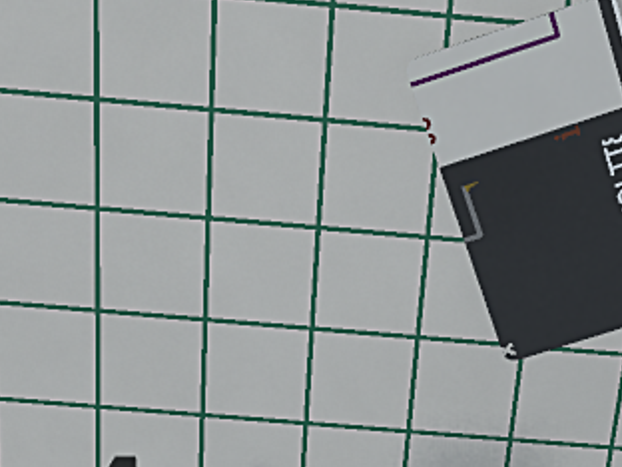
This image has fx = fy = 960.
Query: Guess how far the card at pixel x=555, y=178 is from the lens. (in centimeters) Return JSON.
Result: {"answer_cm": 24}
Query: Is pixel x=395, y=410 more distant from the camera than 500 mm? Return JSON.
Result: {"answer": false}
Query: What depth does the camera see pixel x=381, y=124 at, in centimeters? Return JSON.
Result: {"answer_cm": 24}
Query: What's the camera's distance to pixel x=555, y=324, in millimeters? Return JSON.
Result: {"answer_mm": 253}
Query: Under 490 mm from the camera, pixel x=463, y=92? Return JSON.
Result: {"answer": true}
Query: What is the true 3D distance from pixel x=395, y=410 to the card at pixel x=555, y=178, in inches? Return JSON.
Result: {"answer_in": 3}
